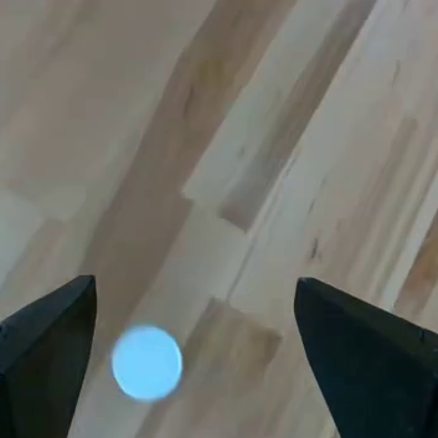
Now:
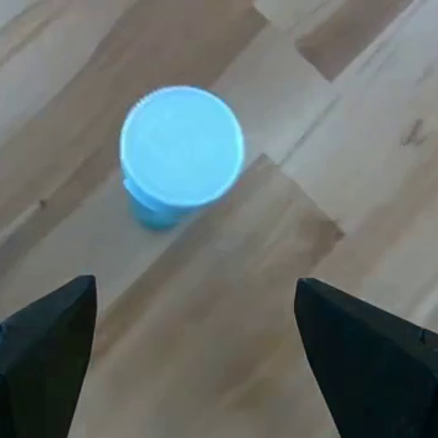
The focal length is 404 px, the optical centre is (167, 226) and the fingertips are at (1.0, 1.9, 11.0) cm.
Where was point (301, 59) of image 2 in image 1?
[222, 221]
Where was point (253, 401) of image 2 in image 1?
out of view
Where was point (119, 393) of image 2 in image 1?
out of view
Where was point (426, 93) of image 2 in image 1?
[315, 219]
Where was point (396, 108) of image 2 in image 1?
[297, 235]
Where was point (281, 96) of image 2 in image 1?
[214, 252]
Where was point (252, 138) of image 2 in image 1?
[201, 287]
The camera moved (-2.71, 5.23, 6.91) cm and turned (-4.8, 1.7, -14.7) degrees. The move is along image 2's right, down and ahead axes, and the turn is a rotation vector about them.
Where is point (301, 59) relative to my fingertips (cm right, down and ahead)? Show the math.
Same point in image 1: (222, 221)
Lens distortion: small
Without the rotation = (222, 221) rotated by (4.8, -1.7, 14.7) degrees = (214, 200)
Disparity in y = 200 - 59 = 141 px
Pixels from centre = 200 - 226 = -26 px
Depth = (focal length * move down - pixels from centre * move ahead) / disparity = (404 * 5.23 - (-26) * 6.91) / 141 = (2112.92 - (-179.66)) / 141 = 2292.58 / 141 = 16.3 cm
Right of the camera = (x - centre x) * depth / focal length = (301 - 167) * 16.3 / 404 = 5.4 cm
Down from the camera = (y - centre y) * depth / focal length = (59 - 226) * 16.3 / 404 = -6.7 cm
From the fingertips = (right, down, depth) - fingertips = (5.4, -6.7, 16.3) - (1.0, 1.9, 11.0) = (4.4, -8.6, 5.3) cm
Is that point where the fingertips would close? no
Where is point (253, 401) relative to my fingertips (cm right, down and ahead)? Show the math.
Same point in image 1: out of view, so can't triangulate
Depth by eye ~ 14.6 cm
Right of the camera = (x - centre x) * depth / focal length = (253 - 167) * 14.6 / 404 = 3.1 cm
Down from the camera = (y - centre y) * depth / focal length = (401 - 226) * 14.6 / 404 = 6.3 cm
From the fingertips = (right, down, depth) - fingertips = (3.1, 6.3, 14.6) - (1.0, 1.9, 11.0) = (2.1, 4.4, 3.6) cm
Is that point where the fingertips would close? no
